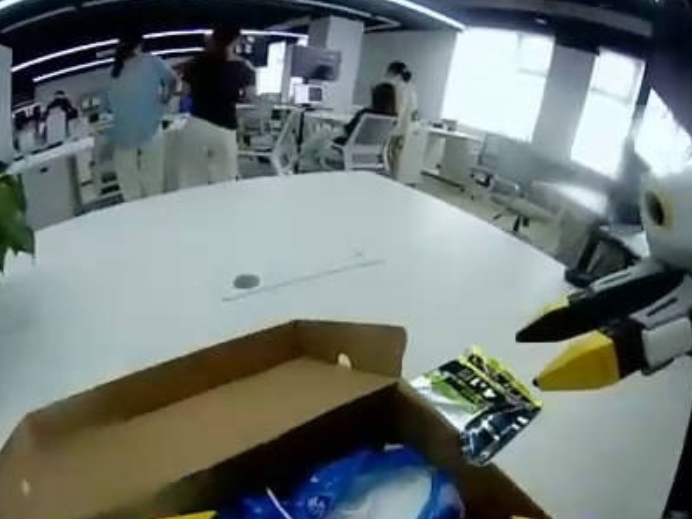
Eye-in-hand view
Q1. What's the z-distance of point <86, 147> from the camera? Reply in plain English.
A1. Roughly 2375 millimeters.

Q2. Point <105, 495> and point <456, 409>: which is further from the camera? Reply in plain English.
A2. Point <456, 409>.

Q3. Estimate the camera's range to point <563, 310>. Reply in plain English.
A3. Looks like 219 millimeters.

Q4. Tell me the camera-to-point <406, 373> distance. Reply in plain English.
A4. Close to 391 millimeters.

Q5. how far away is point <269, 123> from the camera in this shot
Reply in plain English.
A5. It's about 4452 millimeters away.

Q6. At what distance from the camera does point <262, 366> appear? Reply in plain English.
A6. Around 353 millimeters.

